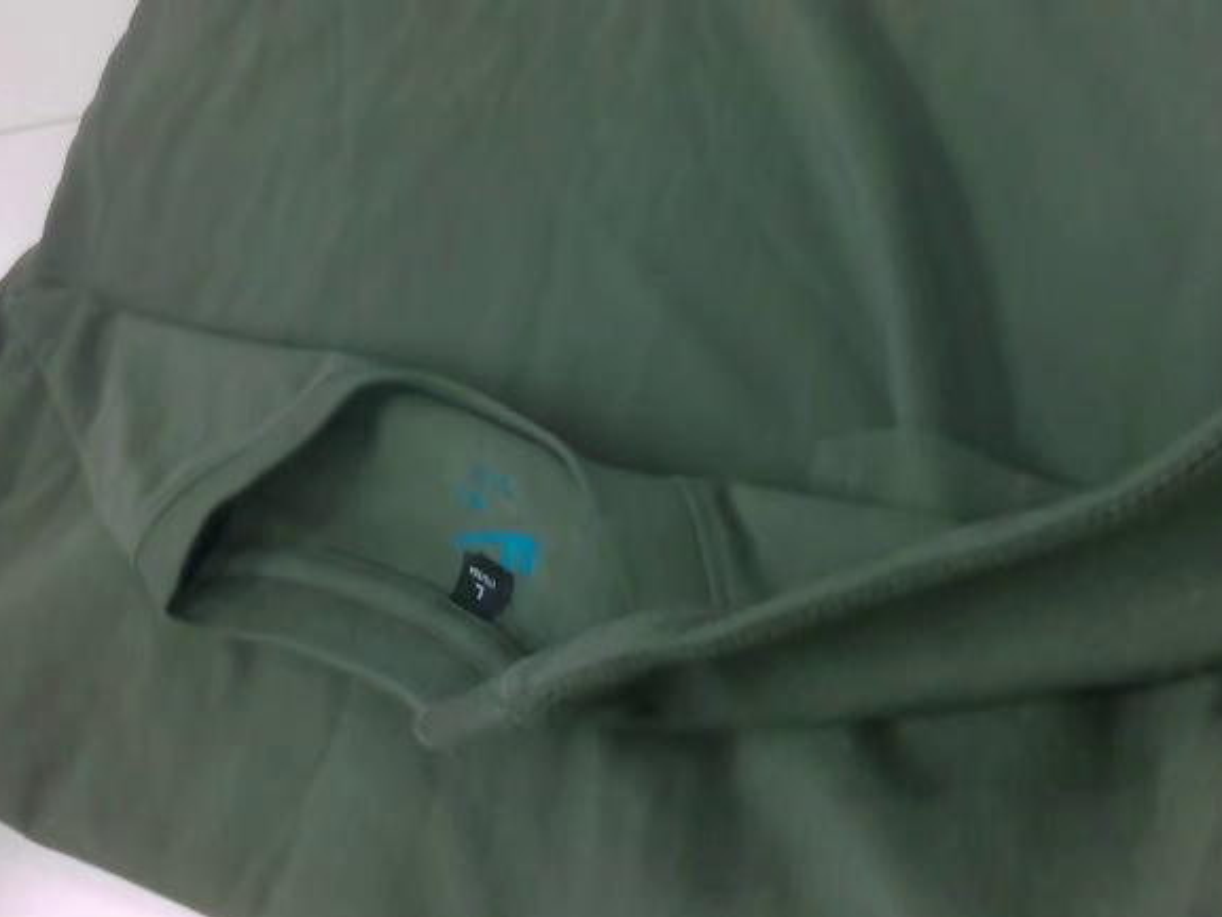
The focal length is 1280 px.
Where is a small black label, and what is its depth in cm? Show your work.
Pixel: (483, 591)
Endpoints: (468, 611), (496, 564)
Span in the image = sqrt((496 - 468)**2 + (611 - 564)**2) = 55 px
Actual span ~ 1.4 cm
Depth = focal length * actual span / span in the image = 1280 * 1.4 / 55 = 32.6 cm
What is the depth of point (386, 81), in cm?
43.9
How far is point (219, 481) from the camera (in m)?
0.388
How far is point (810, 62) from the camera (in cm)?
34.9
